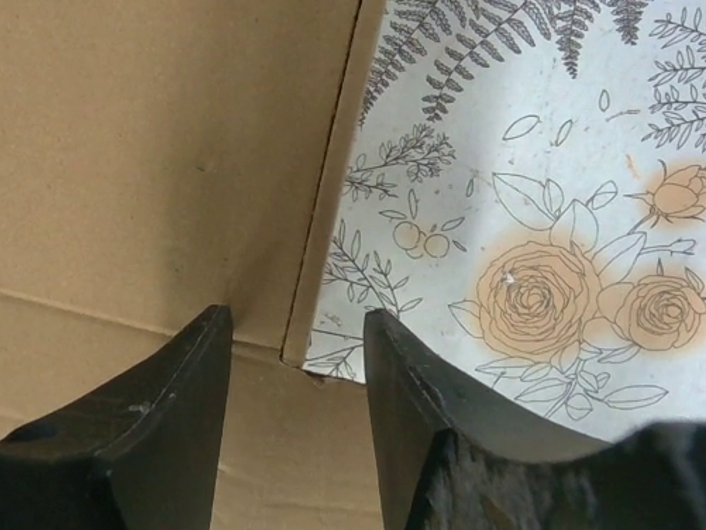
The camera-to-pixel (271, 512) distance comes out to 162 mm.
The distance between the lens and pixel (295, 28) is 134 mm.
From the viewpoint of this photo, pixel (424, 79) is 195 mm away.
